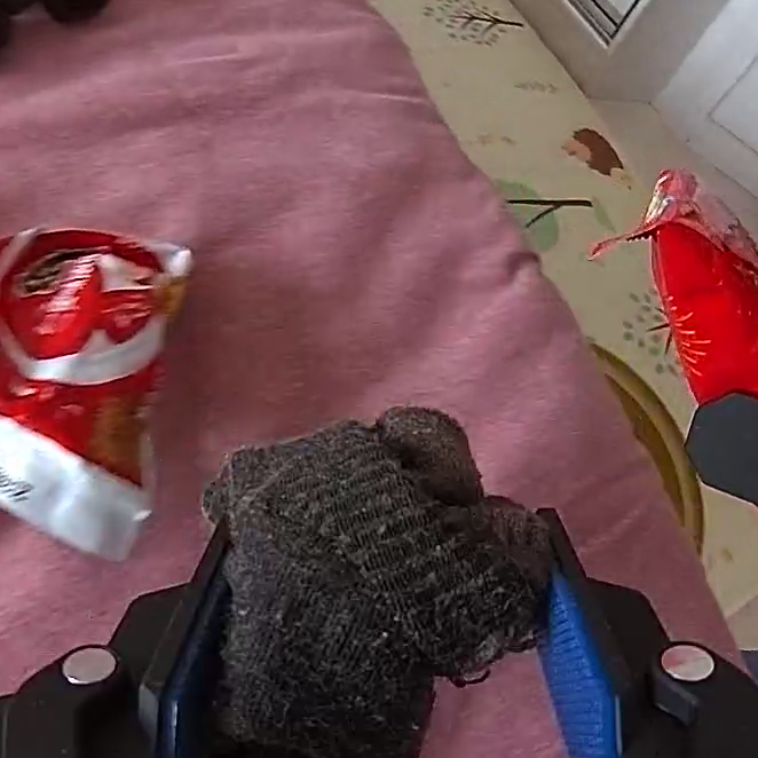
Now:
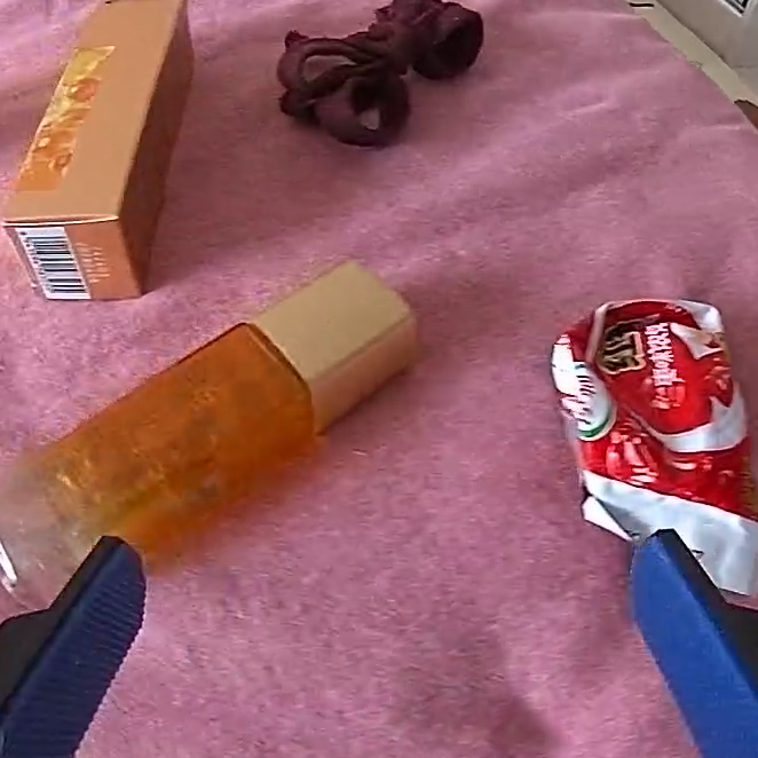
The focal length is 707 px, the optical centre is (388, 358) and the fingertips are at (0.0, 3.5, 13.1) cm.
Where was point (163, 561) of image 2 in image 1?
out of view
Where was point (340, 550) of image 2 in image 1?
out of view
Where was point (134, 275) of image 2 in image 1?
out of view
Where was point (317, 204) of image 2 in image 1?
out of view
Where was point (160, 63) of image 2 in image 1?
out of view
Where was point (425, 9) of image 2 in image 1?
out of view
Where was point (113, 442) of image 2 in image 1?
out of view
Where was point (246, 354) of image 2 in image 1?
out of view
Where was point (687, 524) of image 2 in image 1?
[20, 454]
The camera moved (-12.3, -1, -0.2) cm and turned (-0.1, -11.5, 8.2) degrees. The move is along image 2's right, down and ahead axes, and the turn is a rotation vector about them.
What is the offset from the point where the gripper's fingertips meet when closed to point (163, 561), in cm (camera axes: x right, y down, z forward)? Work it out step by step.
Match in image 1: out of view, so can't triangulate
Depth ~ 16.4 cm
Right of the camera ~ -5.6 cm
Down from the camera ~ 5.0 cm
From the fingertips = (right, down, depth) - fingertips = (-5.6, 5.0, 16.4) - (0.0, 3.5, 13.1) = (-5.6, 1.5, 3.3) cm
Between the fingers? no
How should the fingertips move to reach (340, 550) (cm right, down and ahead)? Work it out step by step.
Match in image 1: out of view, so can't triangulate
Depth ~ 17.0 cm
Right of the camera = (x - centre x) * depth / focal length = (340 - 388) * 17.0 / 707 = -1.2 cm
Down from the camera = (y - centre y) * depth / focal length = (550 - 358) * 17.0 / 707 = 4.6 cm
From the fingertips = (right, down, depth) - fingertips = (-1.2, 4.6, 17.0) - (0.0, 3.5, 13.1) = (-1.2, 1.1, 3.9) cm
Between the fingers? no
